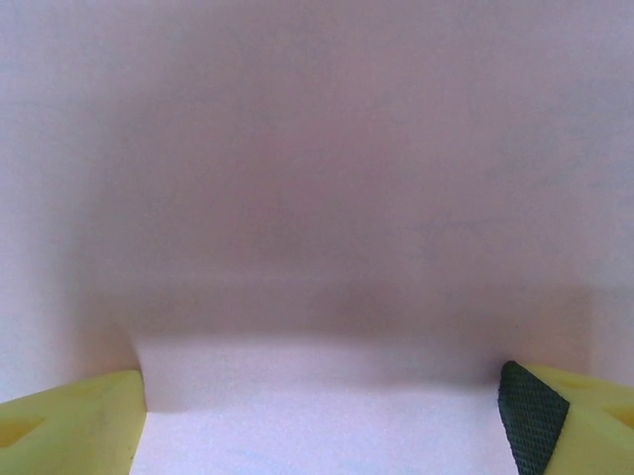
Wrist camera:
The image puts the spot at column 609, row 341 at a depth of 88 millimeters.
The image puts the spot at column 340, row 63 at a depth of 73 millimeters.
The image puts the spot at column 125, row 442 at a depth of 84 millimeters.
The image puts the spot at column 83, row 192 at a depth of 79 millimeters.
